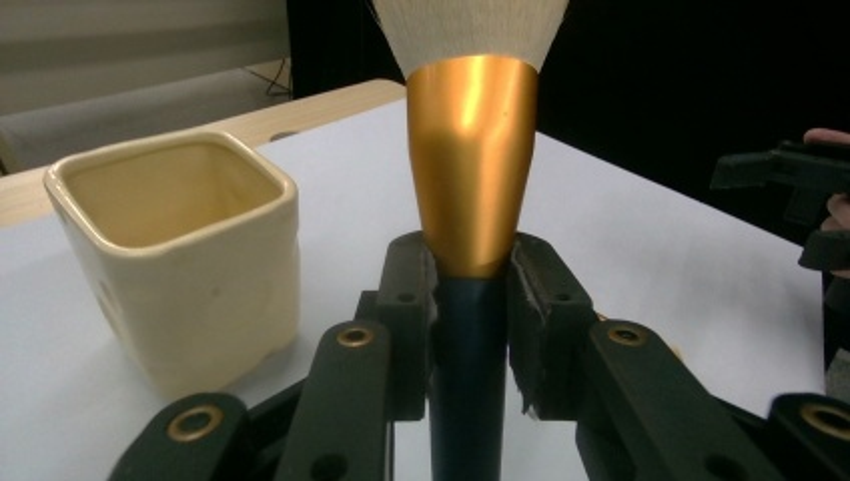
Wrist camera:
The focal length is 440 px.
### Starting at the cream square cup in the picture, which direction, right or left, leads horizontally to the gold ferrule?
right

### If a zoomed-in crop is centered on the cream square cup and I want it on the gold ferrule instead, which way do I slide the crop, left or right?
right

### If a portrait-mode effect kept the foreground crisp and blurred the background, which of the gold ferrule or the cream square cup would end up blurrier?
the cream square cup

